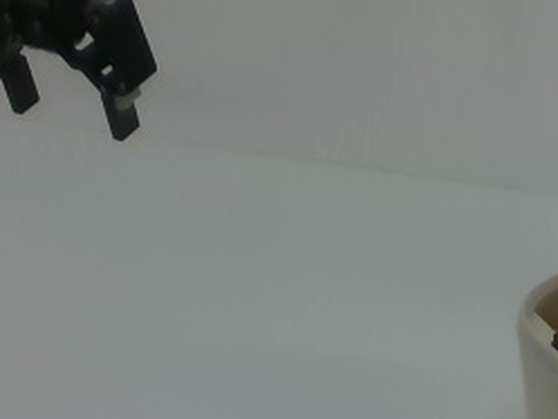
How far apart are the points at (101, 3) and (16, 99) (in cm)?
13.8
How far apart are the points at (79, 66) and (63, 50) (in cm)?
1.4
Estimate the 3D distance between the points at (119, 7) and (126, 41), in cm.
2.1
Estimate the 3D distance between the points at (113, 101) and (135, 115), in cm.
2.0
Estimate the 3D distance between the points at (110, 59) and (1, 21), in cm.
8.4
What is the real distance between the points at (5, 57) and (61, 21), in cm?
8.0
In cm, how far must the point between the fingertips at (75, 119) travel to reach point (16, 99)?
4.6
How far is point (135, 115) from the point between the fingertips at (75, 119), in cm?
5.7
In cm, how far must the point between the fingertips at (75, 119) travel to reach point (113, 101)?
5.8
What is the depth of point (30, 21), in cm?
86.0
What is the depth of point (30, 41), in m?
0.887
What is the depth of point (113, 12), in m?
0.837
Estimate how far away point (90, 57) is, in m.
0.867
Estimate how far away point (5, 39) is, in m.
0.890
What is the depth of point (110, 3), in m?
0.836
